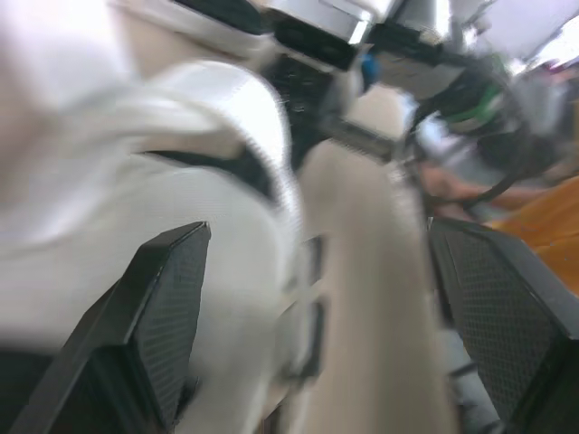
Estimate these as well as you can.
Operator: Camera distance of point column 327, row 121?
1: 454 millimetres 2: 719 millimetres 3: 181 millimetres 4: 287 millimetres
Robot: 3
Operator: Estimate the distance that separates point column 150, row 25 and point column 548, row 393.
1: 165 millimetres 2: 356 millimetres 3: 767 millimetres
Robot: 2
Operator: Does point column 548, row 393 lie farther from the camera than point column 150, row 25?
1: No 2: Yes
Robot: 1
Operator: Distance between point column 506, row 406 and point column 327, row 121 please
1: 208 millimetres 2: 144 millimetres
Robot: 2
